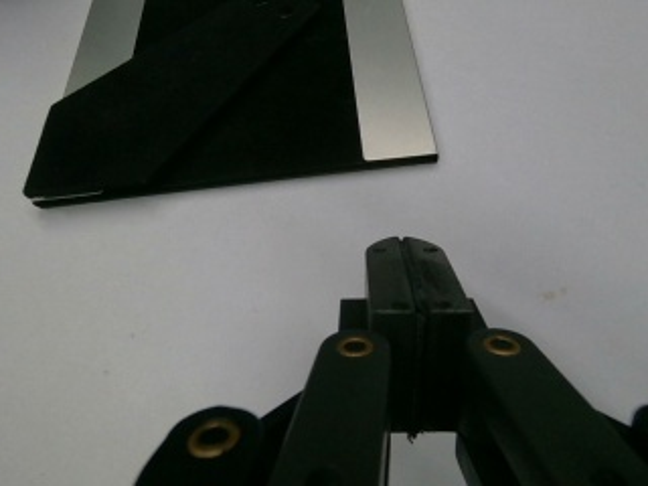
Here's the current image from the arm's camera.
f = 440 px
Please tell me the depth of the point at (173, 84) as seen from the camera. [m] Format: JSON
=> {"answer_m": 0.20}
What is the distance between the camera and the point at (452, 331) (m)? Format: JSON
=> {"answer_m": 0.07}
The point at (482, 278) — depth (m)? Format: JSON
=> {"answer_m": 0.15}
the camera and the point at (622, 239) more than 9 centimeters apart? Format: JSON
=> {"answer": true}
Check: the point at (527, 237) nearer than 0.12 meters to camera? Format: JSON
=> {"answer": false}
